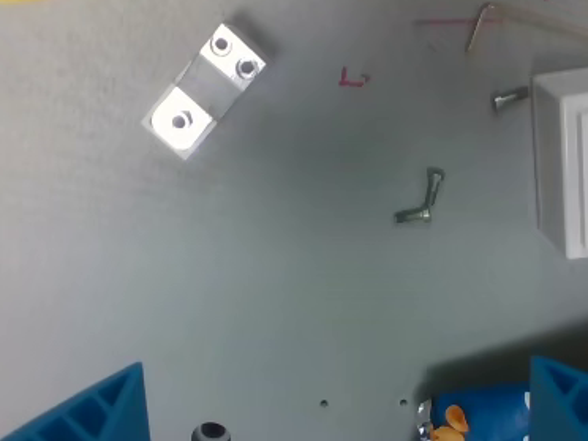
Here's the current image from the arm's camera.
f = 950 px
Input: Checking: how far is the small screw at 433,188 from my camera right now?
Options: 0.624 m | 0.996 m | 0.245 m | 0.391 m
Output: 0.391 m
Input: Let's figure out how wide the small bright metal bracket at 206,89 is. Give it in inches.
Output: 0.9 in
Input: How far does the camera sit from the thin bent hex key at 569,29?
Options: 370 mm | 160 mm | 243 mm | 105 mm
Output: 370 mm
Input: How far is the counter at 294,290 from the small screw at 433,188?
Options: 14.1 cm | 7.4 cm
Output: 7.4 cm
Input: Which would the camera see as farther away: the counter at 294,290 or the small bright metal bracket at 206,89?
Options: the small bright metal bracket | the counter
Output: the counter
